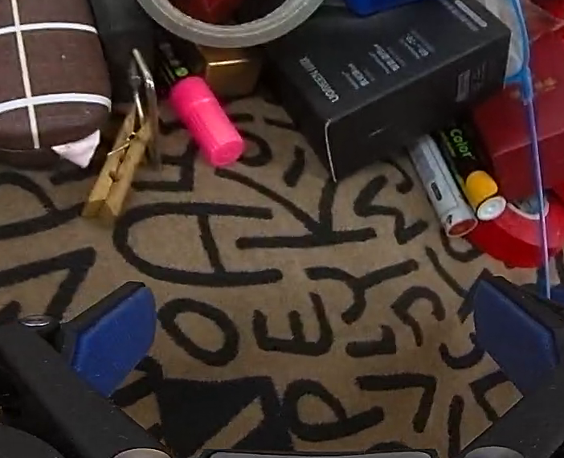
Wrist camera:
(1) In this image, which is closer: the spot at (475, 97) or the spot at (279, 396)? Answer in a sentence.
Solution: The spot at (279, 396) is closer to the camera.
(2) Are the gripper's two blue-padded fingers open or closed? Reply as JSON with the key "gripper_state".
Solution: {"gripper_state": "open"}
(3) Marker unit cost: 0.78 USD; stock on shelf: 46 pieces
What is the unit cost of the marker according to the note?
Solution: 0.78 USD
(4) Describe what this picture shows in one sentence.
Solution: A gripper with blue-padded fingers hovers over a brown surface printed with black letters, with a jumble of items such as a black box, a pink-capped marker, a wooden clothespin and a roll of tape at the far side.
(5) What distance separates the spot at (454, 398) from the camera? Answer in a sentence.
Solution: I'd estimate 22.6 cm.
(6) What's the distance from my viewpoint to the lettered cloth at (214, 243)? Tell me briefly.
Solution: Depth: 23.1 cm.
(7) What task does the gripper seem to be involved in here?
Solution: Picking up items from clutter
